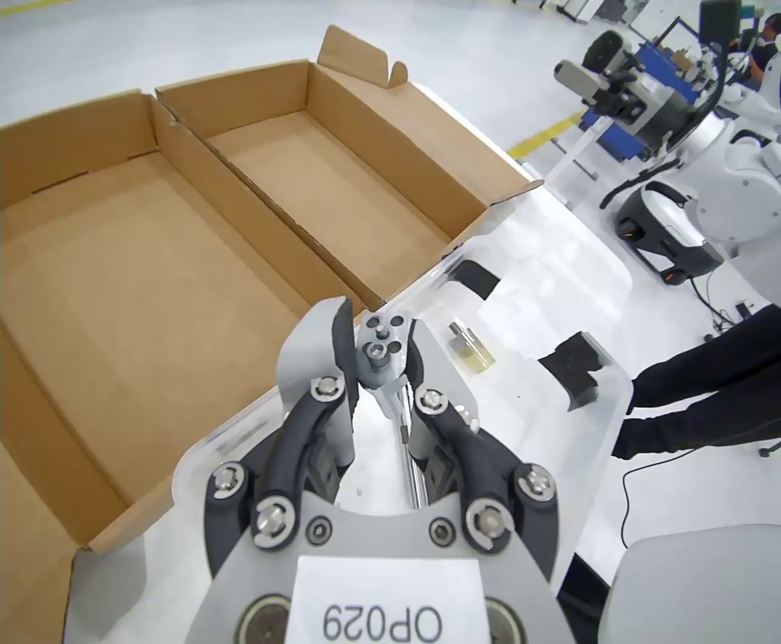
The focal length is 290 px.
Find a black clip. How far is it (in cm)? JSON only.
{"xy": [576, 365], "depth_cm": 27.8}
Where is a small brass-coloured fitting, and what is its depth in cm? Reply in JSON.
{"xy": [467, 353], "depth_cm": 32.0}
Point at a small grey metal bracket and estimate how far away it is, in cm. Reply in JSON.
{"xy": [380, 353], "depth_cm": 12.0}
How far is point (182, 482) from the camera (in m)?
0.128
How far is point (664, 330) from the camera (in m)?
1.716
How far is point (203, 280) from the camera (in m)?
0.265
